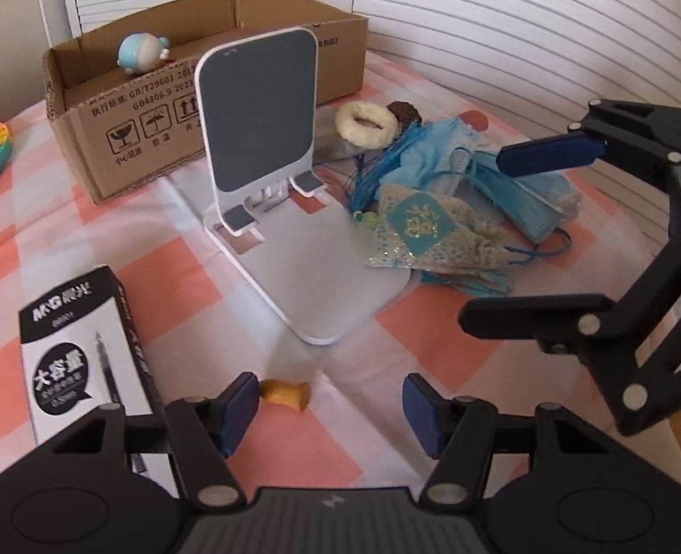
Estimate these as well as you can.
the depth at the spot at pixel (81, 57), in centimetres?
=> 31.4
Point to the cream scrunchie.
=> (368, 123)
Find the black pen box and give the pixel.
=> (80, 350)
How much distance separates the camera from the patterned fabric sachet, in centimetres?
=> 19.4
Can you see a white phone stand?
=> Yes
